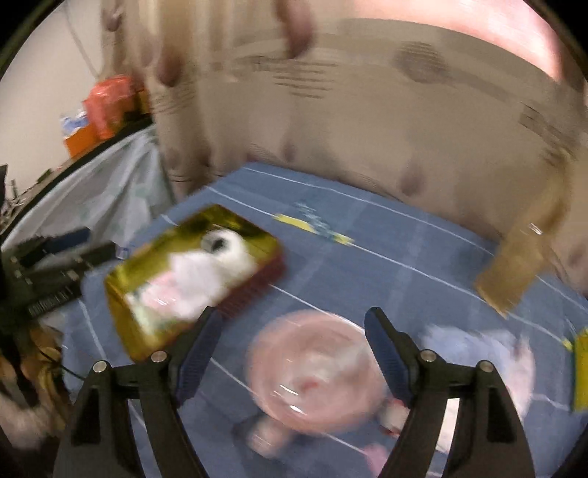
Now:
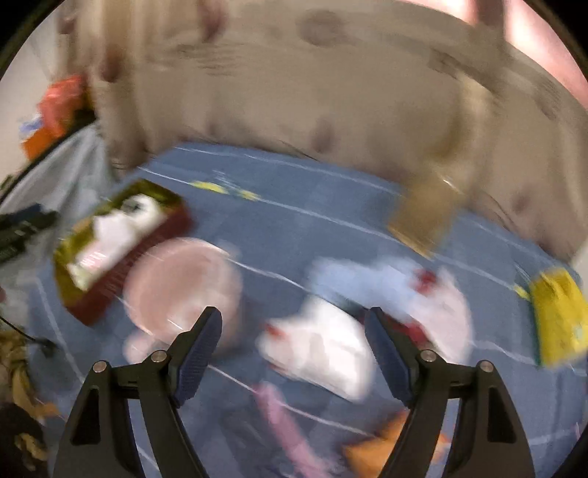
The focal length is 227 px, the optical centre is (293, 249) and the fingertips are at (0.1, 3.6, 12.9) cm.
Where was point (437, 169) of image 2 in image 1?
[522, 228]
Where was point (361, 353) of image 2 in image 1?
[448, 410]
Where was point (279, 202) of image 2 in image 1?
[374, 250]
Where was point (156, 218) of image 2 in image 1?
[247, 262]
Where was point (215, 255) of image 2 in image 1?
[353, 332]
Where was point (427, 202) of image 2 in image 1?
[512, 262]
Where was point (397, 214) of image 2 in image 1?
[485, 273]
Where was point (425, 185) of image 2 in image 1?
[511, 243]
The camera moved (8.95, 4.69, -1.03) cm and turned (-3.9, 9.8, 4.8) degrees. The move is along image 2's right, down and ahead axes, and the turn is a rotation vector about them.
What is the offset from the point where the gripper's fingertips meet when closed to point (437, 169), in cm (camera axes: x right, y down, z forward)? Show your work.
In image 1: (522, 228)
Lens distortion: too large to triangulate
Estimated depth ~ 21.0 cm
Right of the camera ~ 16.6 cm
Down from the camera ~ -9.2 cm
From the fingertips = (right, down, depth) - fingertips = (16.6, -9.2, 21.0) - (0.1, 3.6, 12.9) = (16.5, -12.8, 8.1) cm
Is that point where the fingertips would close? no
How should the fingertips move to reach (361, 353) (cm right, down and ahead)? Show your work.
In image 1: (448, 410)
Lens distortion: too large to triangulate
Estimated depth ~ 17.6 cm
Right of the camera ~ 6.0 cm
Down from the camera ~ 9.1 cm
From the fingertips = (right, down, depth) - fingertips = (6.0, 9.1, 17.6) - (0.1, 3.6, 12.9) = (5.9, 5.5, 4.7) cm
Is that point where the fingertips would close? no
